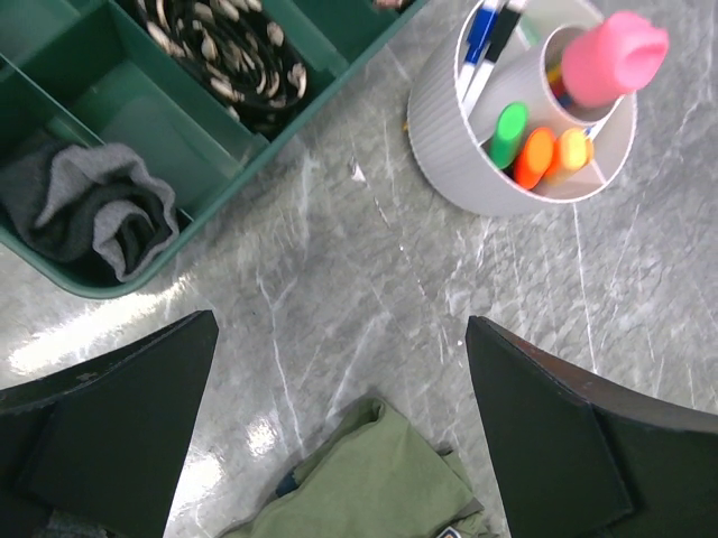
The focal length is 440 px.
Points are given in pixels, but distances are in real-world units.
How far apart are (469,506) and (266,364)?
0.643ft

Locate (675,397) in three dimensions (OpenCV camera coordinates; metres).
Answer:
(0.325, 0.128, 0.443)

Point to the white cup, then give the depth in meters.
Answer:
(449,156), 0.293 meters

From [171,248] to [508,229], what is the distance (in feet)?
0.926

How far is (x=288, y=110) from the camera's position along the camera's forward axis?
0.263m

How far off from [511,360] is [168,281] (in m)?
0.251

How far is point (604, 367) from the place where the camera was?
41.4 centimetres

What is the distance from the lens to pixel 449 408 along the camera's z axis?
35.9 centimetres

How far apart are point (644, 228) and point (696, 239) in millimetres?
76

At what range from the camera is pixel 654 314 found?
0.438 meters

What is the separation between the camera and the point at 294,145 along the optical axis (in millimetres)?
326

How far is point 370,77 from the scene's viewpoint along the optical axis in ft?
1.146

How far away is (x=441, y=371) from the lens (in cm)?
35.8

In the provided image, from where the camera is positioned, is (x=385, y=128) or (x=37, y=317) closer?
(x=37, y=317)

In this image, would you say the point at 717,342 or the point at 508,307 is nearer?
the point at 508,307

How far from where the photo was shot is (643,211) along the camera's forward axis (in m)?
0.440

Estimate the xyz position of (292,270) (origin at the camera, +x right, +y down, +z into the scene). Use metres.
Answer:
(-0.048, -0.001, 0.322)

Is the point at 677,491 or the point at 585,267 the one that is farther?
the point at 585,267
